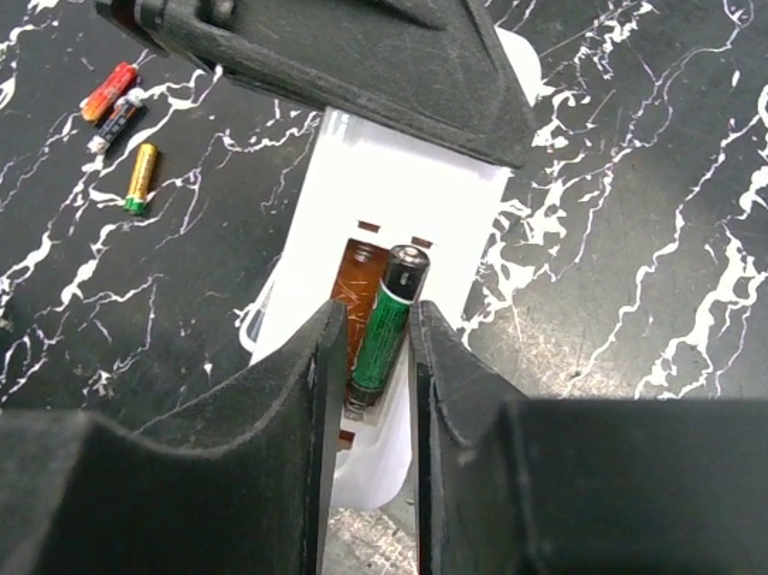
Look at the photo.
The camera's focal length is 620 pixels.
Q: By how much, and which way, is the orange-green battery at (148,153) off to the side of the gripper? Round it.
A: Should be 14 cm to the left.
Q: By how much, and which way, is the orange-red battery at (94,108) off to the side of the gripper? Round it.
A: Should be 18 cm to the left.
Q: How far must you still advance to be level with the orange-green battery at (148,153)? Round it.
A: Around 20 cm forward.
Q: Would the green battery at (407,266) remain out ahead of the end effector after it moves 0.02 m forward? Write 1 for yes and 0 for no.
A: 0
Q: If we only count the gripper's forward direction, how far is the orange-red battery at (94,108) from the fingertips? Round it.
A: Approx. 22 cm.
